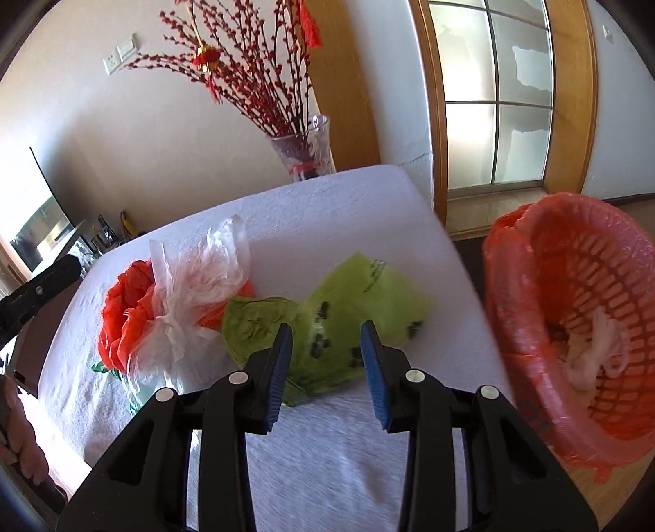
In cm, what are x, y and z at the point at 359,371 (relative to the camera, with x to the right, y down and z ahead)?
(2.0, 6.4, 14.4)

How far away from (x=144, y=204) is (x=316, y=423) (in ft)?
3.86

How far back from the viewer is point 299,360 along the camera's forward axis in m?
0.14

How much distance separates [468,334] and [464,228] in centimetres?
117.3

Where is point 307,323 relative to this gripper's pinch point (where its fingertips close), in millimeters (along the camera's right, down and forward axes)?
(-13, -1, 27)

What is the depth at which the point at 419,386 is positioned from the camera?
71 millimetres

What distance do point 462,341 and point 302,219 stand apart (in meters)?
0.21

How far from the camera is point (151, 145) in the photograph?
2.333ft

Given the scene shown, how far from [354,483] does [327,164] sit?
0.53 metres

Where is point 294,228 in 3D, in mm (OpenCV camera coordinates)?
(-35, -41, 271)

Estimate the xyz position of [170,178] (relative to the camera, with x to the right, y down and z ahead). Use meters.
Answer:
(-0.625, -0.351, 0.828)

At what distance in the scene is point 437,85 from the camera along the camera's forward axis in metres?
0.60

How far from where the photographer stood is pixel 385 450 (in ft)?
0.36

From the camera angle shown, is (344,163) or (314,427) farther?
(344,163)

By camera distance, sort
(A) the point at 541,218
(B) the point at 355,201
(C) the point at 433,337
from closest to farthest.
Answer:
1. (C) the point at 433,337
2. (A) the point at 541,218
3. (B) the point at 355,201

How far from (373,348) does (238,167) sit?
0.90 m

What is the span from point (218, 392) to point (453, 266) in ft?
0.60

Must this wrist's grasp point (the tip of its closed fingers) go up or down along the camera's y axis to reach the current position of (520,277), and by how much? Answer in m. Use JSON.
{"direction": "up", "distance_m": 0.029}

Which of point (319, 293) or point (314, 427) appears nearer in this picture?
point (314, 427)

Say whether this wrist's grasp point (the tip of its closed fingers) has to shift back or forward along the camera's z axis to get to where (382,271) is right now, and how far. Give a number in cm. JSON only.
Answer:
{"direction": "forward", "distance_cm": 4.2}

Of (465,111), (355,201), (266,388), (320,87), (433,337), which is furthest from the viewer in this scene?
(465,111)

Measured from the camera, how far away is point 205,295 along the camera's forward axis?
175 millimetres

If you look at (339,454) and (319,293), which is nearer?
(339,454)

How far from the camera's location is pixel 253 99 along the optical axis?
363 mm

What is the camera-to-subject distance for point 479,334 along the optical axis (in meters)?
0.14

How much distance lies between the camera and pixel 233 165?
822 mm

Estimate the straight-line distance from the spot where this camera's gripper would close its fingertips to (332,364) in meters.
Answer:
0.03
